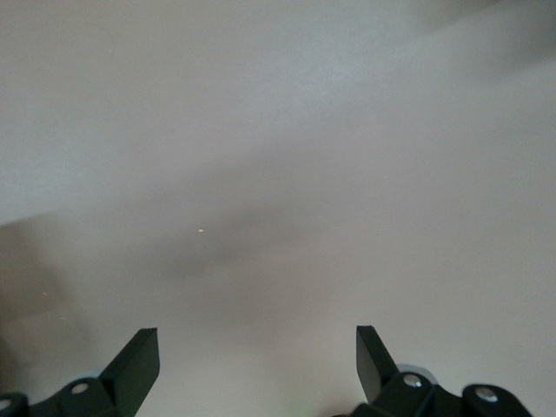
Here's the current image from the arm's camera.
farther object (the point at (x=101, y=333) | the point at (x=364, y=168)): The point at (x=101, y=333).
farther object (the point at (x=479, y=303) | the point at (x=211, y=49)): The point at (x=479, y=303).
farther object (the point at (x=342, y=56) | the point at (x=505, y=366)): The point at (x=505, y=366).
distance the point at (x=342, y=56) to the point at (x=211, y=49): 19 centimeters.
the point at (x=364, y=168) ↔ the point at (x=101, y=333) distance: 55 centimeters.
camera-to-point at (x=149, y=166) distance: 53 centimeters.
